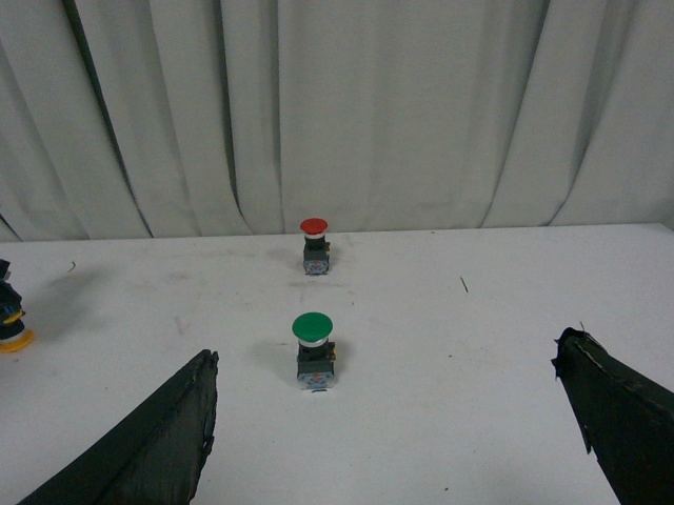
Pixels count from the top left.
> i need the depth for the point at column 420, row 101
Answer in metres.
Estimated at 0.579 metres.
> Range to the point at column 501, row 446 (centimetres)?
That's 36.9 centimetres.
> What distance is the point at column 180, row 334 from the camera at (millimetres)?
Around 512 millimetres.
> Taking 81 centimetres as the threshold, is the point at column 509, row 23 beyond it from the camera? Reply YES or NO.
NO
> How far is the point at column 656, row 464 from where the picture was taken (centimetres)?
The depth is 7.4 centimetres.
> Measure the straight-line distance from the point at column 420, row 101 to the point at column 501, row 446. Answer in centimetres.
approx 43.9 centimetres
